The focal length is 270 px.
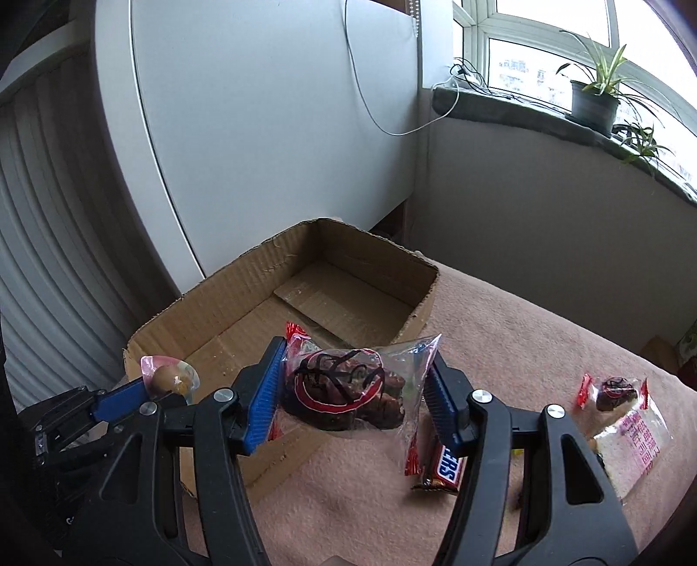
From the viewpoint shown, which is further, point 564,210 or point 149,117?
point 564,210

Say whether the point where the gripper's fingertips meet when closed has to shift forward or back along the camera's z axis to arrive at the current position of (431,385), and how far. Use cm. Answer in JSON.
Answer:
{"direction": "back", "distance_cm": 4.1}

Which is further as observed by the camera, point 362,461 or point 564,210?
point 564,210

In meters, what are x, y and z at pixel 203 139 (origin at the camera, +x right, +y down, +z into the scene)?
(-0.157, -0.146, 0.229)

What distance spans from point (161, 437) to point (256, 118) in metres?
0.329

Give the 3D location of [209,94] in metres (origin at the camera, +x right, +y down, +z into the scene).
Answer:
(-0.149, -0.192, 0.207)

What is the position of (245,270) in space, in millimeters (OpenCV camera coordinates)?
(-107, -6, 261)

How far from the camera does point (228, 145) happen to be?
0.259 metres

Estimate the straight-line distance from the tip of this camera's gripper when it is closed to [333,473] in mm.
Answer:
113

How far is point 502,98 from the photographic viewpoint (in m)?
0.457

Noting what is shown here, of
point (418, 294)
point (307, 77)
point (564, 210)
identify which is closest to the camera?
point (418, 294)

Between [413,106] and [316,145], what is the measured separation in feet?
1.158

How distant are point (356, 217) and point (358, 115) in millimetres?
212

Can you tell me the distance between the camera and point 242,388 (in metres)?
0.077

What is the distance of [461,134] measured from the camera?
55.6 centimetres

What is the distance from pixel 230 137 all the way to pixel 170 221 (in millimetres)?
116

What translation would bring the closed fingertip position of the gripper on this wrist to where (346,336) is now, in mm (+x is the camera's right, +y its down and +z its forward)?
(-4, 20, 117)

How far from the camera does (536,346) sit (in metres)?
0.221

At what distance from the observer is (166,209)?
221 millimetres

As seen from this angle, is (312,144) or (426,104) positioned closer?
(312,144)

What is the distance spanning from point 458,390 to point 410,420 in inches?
0.84

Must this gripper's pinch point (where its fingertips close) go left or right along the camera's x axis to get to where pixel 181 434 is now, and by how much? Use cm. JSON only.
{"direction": "left", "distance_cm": 5.1}

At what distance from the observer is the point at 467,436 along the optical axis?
0.199ft

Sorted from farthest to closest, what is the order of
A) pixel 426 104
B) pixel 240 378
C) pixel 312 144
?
pixel 426 104
pixel 312 144
pixel 240 378

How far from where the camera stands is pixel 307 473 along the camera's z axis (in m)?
0.157

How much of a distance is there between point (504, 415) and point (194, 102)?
1.083 ft

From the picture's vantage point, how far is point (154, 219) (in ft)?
0.700
